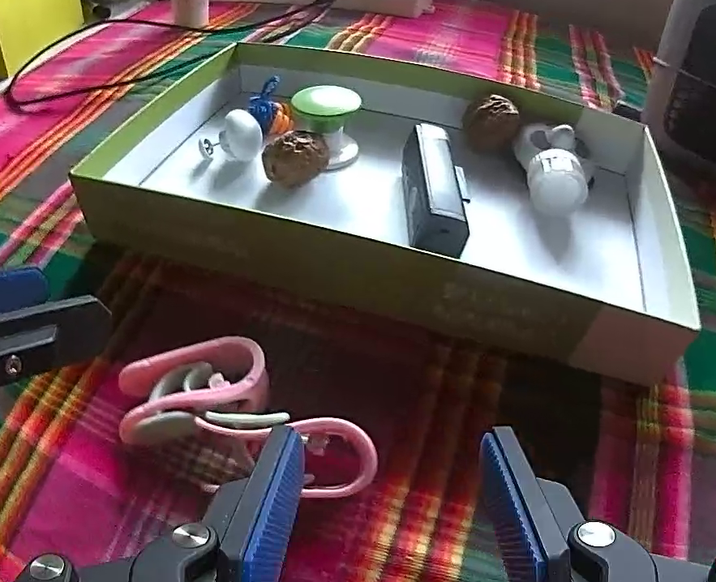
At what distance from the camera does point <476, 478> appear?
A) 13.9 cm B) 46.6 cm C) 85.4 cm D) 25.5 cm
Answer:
A)
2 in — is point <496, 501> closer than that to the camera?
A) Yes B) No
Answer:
B)
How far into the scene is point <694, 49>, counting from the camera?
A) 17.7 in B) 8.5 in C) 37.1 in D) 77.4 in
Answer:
B)
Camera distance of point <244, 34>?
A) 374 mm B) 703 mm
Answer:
A)
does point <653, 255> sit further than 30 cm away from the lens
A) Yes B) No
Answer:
B)
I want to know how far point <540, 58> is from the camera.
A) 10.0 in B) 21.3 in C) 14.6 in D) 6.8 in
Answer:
C)
